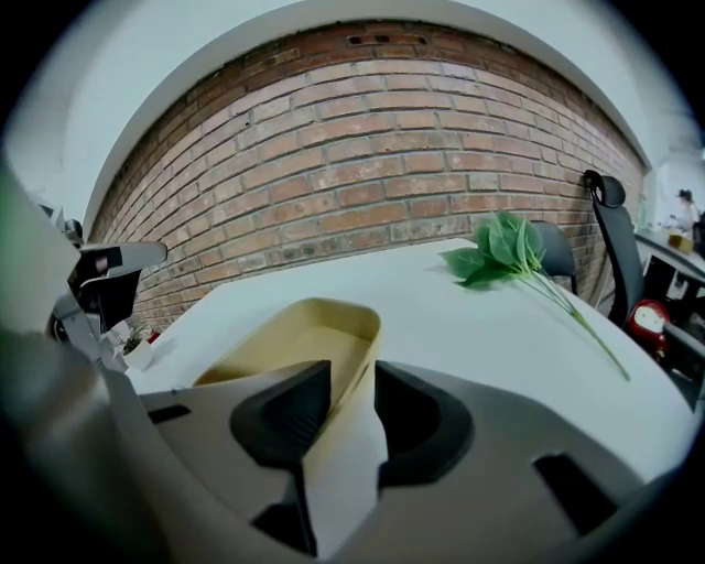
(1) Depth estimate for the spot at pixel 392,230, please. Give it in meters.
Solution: Around 0.427 m
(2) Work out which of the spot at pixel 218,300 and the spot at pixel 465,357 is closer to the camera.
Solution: The spot at pixel 465,357
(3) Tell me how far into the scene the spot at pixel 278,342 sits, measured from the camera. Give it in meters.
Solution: Around 0.157 m
